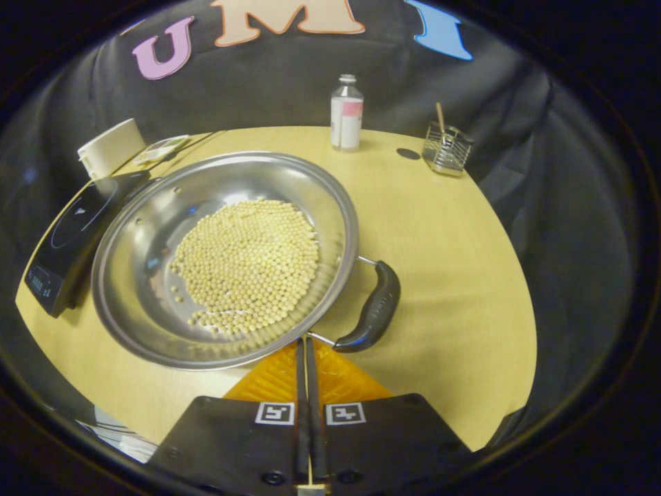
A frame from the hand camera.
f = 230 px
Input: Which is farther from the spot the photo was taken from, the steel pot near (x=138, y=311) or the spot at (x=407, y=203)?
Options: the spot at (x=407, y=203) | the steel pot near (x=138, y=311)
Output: the spot at (x=407, y=203)
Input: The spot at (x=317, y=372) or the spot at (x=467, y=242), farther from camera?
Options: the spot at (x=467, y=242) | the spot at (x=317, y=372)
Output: the spot at (x=467, y=242)
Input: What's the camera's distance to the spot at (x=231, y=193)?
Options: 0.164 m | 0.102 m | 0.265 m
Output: 0.265 m
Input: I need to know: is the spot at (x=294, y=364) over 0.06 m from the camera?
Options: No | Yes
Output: Yes
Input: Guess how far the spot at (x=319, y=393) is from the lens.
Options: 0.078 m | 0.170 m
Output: 0.078 m
